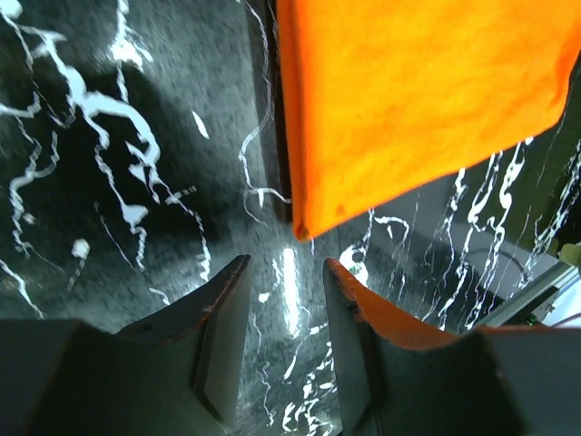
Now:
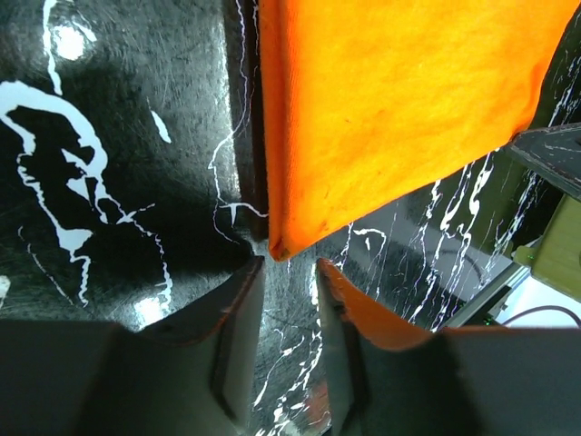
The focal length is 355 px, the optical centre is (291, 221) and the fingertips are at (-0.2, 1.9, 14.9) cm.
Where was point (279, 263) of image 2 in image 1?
[303, 244]
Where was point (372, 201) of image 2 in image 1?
[387, 188]
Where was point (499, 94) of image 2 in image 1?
[520, 86]
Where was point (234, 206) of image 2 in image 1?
[261, 191]
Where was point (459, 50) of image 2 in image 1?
[470, 47]
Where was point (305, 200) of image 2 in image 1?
[321, 186]
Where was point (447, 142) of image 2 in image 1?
[463, 134]
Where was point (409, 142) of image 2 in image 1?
[423, 134]
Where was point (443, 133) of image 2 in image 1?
[458, 126]
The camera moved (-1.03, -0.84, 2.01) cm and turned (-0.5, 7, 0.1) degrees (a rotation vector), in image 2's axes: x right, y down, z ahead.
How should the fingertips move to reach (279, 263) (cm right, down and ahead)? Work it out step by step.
In image 1: (303, 244)
Lens distortion: small
Without the rotation = (303, 244) rotated by (0.5, -7, -0.1) degrees = (260, 241)
Shift in y = 241 - 263 = -22 px
Pixels from centre = 241 - 221 = 20 px
Depth = (focal length * move down - pixels from centre * move ahead) / shift = (355 * (-0.84) - 20 * 2.01) / (-22) = (-298.2 - 40.2) / (-22) = -338.4 / (-22) = 15.4 cm
Right of the camera = (x - centre x) * depth / focal length = (279 - 291) * 15.4 / 355 = -0.5 cm
Down from the camera = (y - centre y) * depth / focal length = (263 - 221) * 15.4 / 355 = 1.8 cm
From the fingertips = (right, down, depth) - fingertips = (-0.5, 1.8, 15.4) - (-0.2, 1.9, 14.9) = (-0.3, -0.1, 0.5) cm
Between the fingers? yes
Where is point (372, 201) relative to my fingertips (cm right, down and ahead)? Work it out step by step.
In image 1: (387, 188)
Lens distortion: small
Without the rotation = (387, 188) rotated by (0.5, -7, -0.1) degrees = (342, 186)
Shift in x = 342 - 372 = -30 px
Pixels from centre = 342 - 291 = 51 px
Depth = (focal length * move right - pixels from centre * move ahead) / shift = (355 * (-1.03) - 51 * 2.01) / (-30) = (-365.65 - 102.51) / (-30) = -468.16 / (-30) = 15.6 cm
Right of the camera = (x - centre x) * depth / focal length = (372 - 291) * 15.6 / 355 = 3.6 cm
Down from the camera = (y - centre y) * depth / focal length = (201 - 221) * 15.6 / 355 = -0.9 cm
From the fingertips = (right, down, depth) - fingertips = (3.6, -0.9, 15.6) - (-0.2, 1.9, 14.9) = (3.8, -2.8, 0.7) cm
Between the fingers? no
